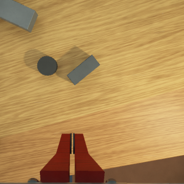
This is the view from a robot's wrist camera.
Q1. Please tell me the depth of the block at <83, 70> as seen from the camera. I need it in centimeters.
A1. ~35.8 cm.

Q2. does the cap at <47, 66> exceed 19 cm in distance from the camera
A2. Yes.

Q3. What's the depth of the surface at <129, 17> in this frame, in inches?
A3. ~15.3 in.

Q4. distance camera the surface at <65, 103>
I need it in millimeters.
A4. ~394 mm.

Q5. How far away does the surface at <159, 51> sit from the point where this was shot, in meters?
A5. ~0.402 m.

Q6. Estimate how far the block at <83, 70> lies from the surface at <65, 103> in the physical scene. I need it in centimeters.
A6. ~8.8 cm.

